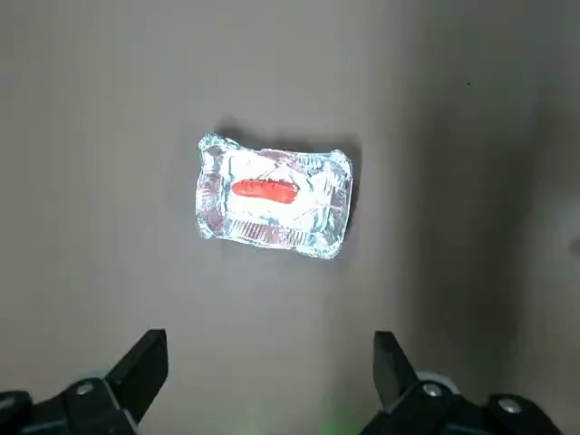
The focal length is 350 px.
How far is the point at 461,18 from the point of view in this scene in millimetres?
469

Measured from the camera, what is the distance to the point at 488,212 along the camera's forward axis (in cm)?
52.3

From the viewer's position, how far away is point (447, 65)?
485 millimetres

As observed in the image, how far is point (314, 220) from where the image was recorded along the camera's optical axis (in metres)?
0.537

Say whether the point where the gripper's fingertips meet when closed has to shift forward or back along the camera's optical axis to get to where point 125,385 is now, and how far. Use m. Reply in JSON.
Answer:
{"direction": "back", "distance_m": 0.048}

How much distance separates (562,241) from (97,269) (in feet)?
2.505

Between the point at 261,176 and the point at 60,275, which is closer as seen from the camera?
the point at 261,176

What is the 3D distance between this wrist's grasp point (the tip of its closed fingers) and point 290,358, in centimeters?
50.3

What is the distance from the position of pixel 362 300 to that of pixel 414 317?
0.296 feet

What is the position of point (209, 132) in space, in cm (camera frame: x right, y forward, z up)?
(-12.7, 54.8, 14.0)

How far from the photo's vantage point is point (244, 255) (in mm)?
588

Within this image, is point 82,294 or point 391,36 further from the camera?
point 82,294

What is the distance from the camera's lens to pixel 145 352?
0.395 feet

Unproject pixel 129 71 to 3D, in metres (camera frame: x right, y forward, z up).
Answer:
(-0.251, 0.540, 0.234)

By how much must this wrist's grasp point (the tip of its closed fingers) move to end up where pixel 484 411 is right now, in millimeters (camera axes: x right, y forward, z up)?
(60, -62, 0)

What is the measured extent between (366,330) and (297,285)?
138 mm

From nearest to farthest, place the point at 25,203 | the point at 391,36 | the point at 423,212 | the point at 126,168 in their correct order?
the point at 391,36, the point at 423,212, the point at 126,168, the point at 25,203

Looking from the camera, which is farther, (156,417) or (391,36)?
(156,417)

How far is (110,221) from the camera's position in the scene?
60.5 centimetres

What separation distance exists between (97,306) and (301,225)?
42.0 cm

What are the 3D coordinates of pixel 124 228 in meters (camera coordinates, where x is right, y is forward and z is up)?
(-0.288, 0.605, -0.011)

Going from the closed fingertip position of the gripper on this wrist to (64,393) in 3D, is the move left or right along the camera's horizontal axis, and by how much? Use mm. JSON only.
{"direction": "left", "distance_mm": 54}

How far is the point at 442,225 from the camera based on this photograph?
21.08 inches

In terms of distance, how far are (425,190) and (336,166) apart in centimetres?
14.5

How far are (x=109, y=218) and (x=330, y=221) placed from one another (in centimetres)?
38.0

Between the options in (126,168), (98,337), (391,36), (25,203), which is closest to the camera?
(391,36)

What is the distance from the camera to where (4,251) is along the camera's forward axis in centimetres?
64.4
